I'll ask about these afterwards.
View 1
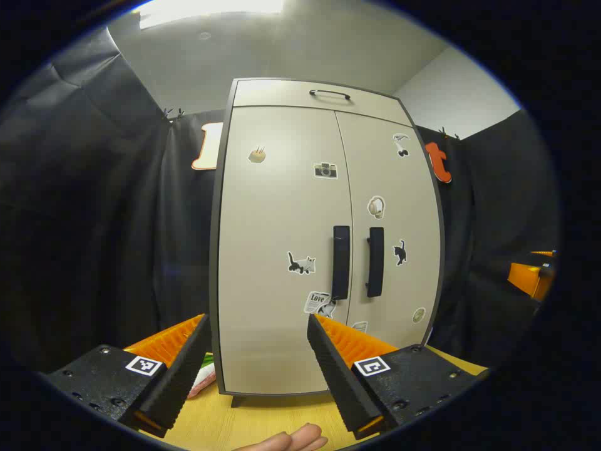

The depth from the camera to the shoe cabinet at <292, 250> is 355 mm.
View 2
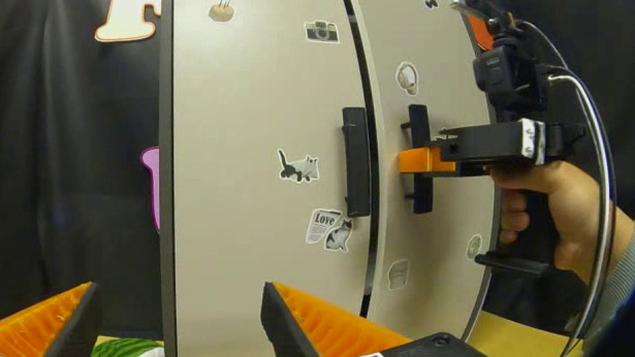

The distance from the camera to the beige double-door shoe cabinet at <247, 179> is 382 mm.
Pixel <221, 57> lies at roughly 369 mm from the camera.
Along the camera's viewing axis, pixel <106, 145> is 685 mm out.
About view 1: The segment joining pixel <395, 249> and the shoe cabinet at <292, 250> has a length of 219 mm.
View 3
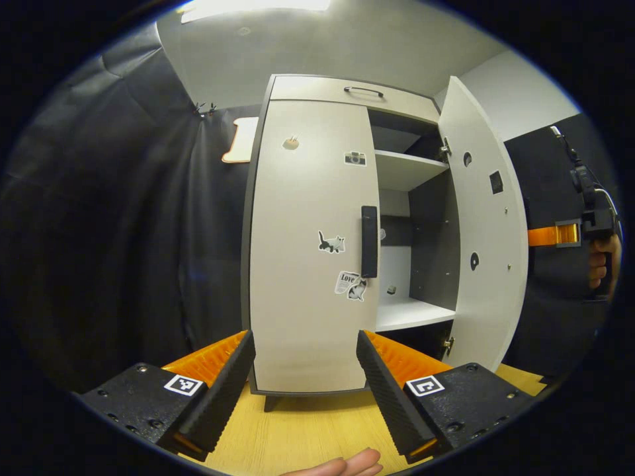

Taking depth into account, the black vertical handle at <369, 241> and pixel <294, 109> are 390 mm apart.
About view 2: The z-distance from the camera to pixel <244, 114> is 379 mm.
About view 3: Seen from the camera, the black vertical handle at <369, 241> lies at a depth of 371 mm.
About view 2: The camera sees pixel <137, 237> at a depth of 728 mm.
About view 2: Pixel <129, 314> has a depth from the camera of 726 mm.
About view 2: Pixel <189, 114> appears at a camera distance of 356 mm.
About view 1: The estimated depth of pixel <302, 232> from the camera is 362 mm.
